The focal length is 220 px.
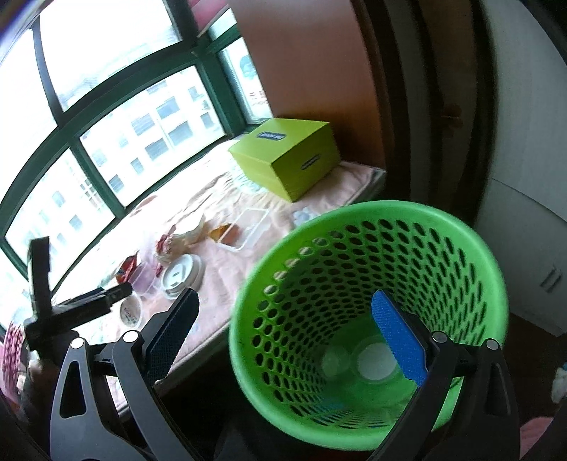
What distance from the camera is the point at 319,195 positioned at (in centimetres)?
36.6

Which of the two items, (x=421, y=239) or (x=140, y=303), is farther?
(x=140, y=303)

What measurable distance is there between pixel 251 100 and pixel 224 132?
31.4cm

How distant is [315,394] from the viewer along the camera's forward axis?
0.747 ft

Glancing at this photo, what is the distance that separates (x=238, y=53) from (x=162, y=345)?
1.209 metres

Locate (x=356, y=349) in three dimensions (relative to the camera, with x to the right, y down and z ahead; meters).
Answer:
(0.127, 0.214, 0.334)

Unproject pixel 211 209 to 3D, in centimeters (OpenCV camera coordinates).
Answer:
(-16.6, -4.3, 46.6)

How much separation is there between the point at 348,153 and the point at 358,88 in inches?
5.55

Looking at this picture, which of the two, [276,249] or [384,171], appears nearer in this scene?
[276,249]

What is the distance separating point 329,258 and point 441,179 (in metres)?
0.544

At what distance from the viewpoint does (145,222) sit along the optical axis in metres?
0.572

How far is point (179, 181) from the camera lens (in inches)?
27.97

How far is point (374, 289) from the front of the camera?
0.336 meters

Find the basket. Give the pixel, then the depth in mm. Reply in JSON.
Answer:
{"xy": [371, 255], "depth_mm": 302}

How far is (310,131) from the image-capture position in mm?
345

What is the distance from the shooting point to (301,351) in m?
0.284

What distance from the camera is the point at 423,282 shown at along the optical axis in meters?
0.261

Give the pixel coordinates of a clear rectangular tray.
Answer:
[247,229]

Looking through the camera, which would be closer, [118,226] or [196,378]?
[196,378]
